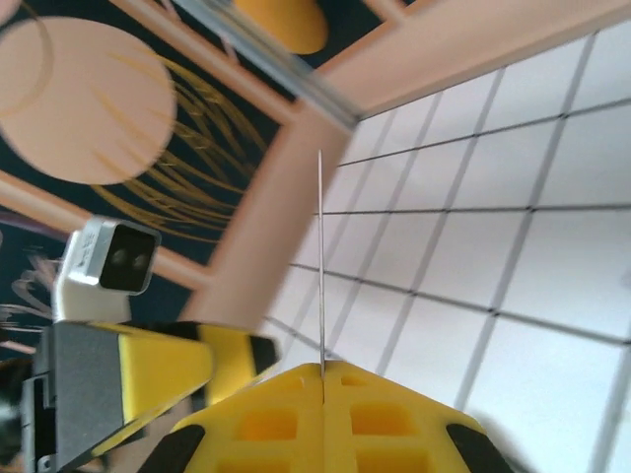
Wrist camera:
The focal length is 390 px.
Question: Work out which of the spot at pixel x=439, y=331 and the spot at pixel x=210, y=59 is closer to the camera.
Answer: the spot at pixel x=439, y=331

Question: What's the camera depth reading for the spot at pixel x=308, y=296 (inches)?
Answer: around 23.2 in

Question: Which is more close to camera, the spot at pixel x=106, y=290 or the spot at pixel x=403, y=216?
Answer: the spot at pixel x=106, y=290

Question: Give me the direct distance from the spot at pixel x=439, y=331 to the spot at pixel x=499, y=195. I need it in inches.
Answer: around 5.8 in

